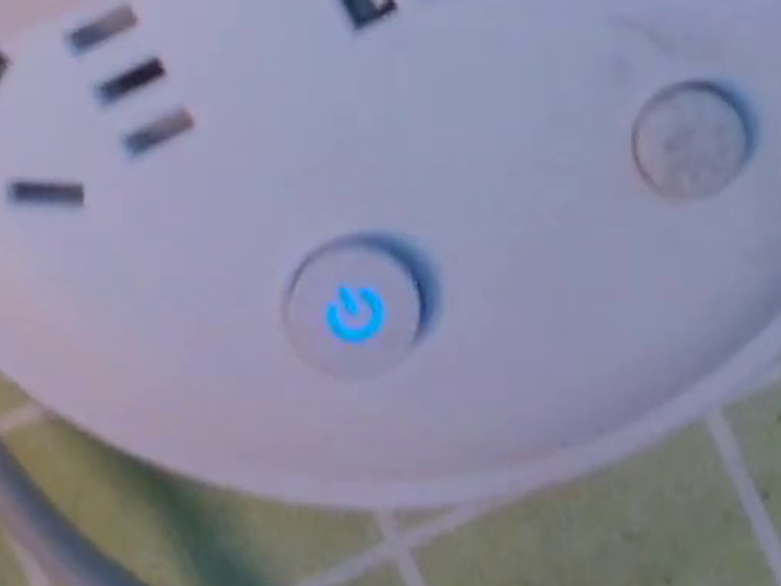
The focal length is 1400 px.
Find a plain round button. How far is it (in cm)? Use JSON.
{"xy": [690, 137], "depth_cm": 15.4}
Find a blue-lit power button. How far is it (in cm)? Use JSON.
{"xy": [355, 310], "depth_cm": 15.8}
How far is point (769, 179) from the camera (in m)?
0.157
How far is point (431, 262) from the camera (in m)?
0.158
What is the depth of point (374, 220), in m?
0.157
